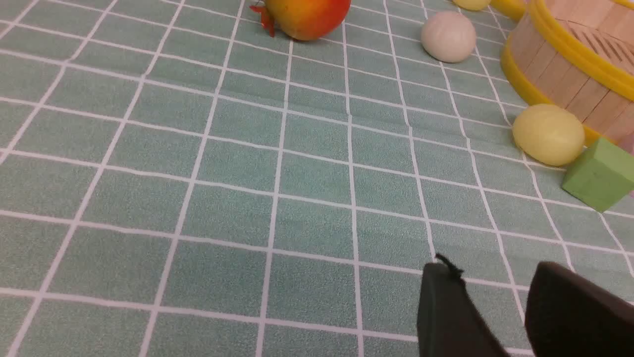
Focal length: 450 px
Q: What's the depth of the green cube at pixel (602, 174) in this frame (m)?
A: 0.311 m
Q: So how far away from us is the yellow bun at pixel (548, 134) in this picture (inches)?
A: 13.1 in
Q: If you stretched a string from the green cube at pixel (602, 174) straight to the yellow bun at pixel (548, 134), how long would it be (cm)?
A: 4.5 cm
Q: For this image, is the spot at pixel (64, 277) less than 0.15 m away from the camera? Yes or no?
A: no
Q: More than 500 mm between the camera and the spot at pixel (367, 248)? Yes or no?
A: no
